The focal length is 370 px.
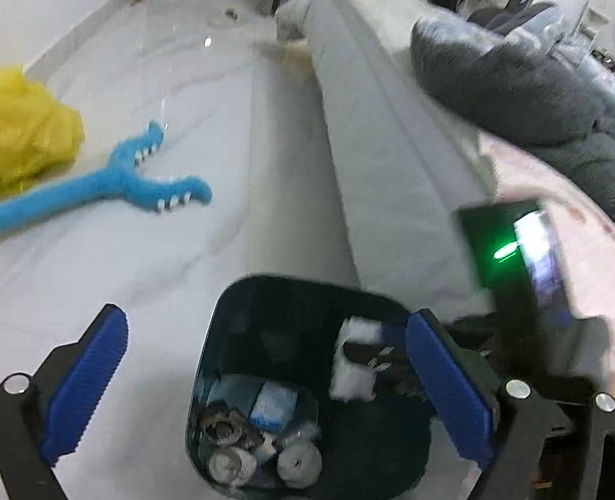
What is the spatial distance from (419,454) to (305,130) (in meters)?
0.934

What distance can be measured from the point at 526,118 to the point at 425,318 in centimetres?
34.6

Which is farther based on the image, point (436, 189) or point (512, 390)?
point (436, 189)

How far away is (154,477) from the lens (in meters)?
0.425

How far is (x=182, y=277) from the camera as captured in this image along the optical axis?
641 mm

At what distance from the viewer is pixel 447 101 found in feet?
1.310

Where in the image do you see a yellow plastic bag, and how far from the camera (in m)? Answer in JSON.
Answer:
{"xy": [10, 130], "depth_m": 0.520}

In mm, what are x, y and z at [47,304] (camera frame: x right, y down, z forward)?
(-444, 109, 510)

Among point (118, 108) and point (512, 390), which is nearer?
point (512, 390)

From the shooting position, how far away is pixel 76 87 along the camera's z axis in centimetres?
86.5

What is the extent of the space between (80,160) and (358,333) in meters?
0.775

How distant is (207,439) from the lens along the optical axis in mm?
482

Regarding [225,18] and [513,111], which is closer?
[513,111]

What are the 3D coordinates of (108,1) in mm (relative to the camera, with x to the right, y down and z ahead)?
(-845, -1070, 1133)

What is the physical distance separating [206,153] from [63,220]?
0.390 metres

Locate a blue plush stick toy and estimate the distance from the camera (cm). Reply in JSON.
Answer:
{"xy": [98, 185], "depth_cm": 64.3}

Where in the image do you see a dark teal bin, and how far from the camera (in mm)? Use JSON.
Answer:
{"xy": [302, 285], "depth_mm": 374}

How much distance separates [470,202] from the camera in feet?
1.130

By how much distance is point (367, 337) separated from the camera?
0.259m

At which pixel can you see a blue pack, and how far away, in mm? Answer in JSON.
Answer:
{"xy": [273, 409], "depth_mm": 530}

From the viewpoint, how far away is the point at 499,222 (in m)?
0.142
